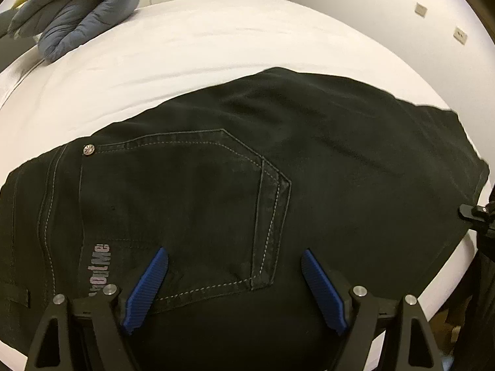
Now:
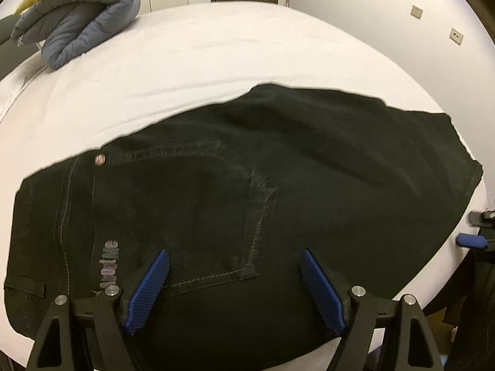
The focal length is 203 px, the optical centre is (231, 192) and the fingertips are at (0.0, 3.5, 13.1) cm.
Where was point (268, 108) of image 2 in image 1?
[276, 93]
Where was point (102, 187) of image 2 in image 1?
[91, 181]
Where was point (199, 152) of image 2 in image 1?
[202, 140]
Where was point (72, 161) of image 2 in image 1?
[59, 151]
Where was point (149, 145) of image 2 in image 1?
[144, 133]
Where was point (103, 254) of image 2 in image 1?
[93, 260]
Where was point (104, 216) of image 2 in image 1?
[92, 216]
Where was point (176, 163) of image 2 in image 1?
[175, 153]
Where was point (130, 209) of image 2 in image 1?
[123, 207]
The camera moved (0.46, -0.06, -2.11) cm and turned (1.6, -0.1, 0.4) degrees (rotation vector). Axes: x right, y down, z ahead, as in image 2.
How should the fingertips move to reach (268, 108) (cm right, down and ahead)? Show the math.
In image 1: (276, 93)
Lens distortion: too large to triangulate
Depth ~ 19.0 cm
Right of the camera ~ 3.7 cm
Down from the camera ~ -8.5 cm
Offset = (right, down, depth) - fingertips = (3.7, -8.5, 19.0) - (0.0, 3.5, 13.1) = (3.7, -12.0, 5.9) cm
Would the fingertips close on that exact spot? no
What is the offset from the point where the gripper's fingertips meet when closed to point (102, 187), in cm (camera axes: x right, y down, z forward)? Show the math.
In image 1: (91, 181)
Lens distortion: too large to triangulate
Depth ~ 14.2 cm
Right of the camera ~ -10.6 cm
Down from the camera ~ -0.3 cm
Offset = (right, down, depth) - fingertips = (-10.6, -0.3, 14.2) - (0.0, 3.5, 13.1) = (-10.6, -3.8, 1.1) cm
Would the fingertips close on that exact spot? no
